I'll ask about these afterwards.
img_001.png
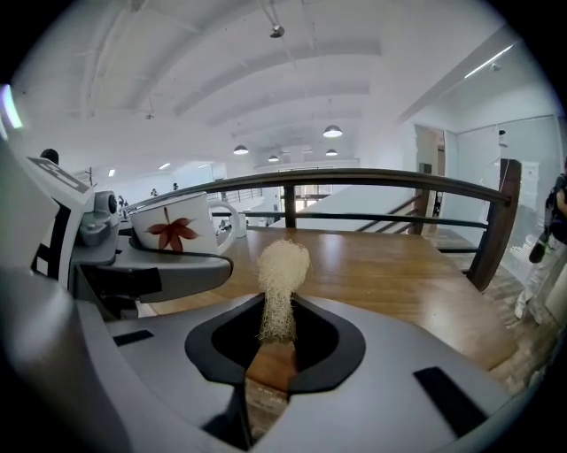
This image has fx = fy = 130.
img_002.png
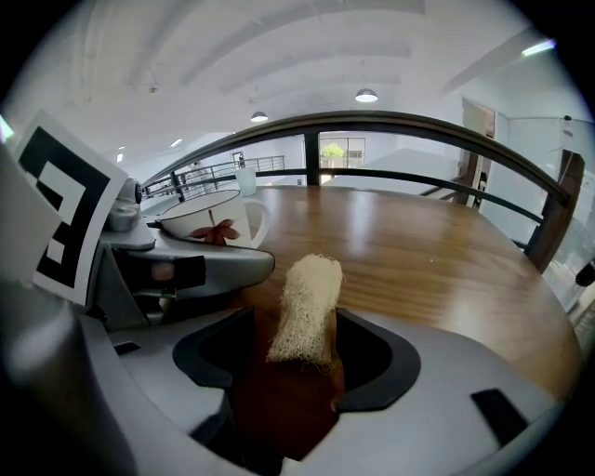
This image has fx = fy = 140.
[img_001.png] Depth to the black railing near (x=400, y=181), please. The depth is 51 cm.
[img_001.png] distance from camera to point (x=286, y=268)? Point (x=286, y=268) sits about 11 cm away.
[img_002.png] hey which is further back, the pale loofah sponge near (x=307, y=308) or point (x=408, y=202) Looks like point (x=408, y=202).
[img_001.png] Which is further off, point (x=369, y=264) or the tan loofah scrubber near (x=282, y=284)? Point (x=369, y=264), I'd say.
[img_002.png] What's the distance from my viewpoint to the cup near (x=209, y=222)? 10 cm, roughly.
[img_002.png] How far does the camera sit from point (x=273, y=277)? 15 cm from the camera.
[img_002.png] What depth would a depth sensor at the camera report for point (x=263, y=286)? It's about 14 cm away.
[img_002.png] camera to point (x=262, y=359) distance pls Point (x=262, y=359) sits about 8 cm away.
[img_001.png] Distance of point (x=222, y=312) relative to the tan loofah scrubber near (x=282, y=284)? The distance is about 5 cm.
